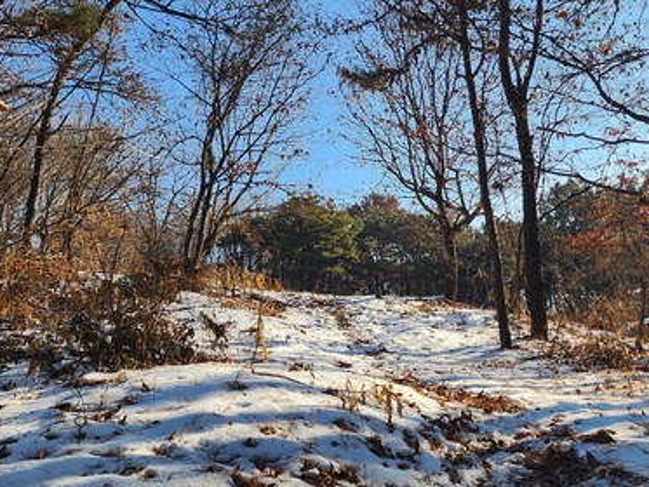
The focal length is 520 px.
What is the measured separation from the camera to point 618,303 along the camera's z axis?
9.47 meters

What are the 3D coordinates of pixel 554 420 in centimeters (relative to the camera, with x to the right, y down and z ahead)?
(177, 136, 384)

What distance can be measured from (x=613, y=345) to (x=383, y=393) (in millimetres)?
4732

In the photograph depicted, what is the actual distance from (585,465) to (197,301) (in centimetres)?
566

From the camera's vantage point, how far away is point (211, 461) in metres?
2.55

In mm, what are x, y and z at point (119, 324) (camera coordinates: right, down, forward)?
(-1541, 618, 4215)

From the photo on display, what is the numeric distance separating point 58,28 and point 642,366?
667cm

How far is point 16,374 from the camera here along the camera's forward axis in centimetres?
383

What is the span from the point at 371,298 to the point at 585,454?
917cm

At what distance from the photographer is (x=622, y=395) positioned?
4568 mm

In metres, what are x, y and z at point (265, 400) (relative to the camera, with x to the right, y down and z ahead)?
(-0.35, 0.97, 3.28)

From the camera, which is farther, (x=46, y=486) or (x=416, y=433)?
(x=416, y=433)

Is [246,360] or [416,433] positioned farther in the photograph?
[246,360]

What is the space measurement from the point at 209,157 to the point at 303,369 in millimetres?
8629

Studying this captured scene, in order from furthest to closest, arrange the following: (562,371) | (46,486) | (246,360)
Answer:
(562,371)
(246,360)
(46,486)

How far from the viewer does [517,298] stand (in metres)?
12.4

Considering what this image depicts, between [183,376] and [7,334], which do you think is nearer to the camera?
[183,376]

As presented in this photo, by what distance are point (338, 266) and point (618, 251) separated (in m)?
20.5

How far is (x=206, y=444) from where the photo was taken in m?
2.70

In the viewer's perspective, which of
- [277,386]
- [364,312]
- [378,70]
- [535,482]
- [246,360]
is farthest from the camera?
[378,70]

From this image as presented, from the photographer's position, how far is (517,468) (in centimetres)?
299

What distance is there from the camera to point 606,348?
6461 millimetres

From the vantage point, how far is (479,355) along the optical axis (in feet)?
23.9
